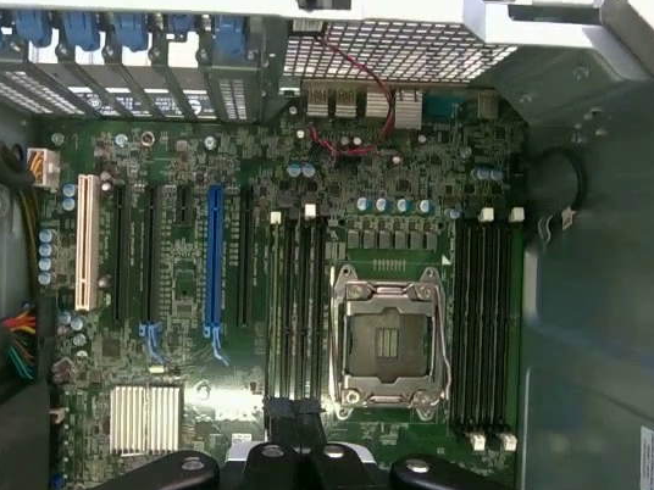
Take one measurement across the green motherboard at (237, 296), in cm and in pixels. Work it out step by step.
Actual size ≈ 31.0 cm
Edges: (59, 301), (520, 289)
Size in pixels = sqrt((520 - 59)^2 + (301 - 289)^2) = 461 px
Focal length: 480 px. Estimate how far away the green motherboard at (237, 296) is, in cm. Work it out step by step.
Depth = focal length * actual size / size in pixels = 480 * 31.0 / 461 = 32.3 cm
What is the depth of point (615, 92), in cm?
21.0
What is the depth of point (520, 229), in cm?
32.4
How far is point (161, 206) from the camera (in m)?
0.32
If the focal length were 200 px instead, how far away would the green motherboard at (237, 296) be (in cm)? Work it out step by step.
Depth = focal length * actual size / size in pixels = 200 * 31.0 / 461 = 13.4 cm
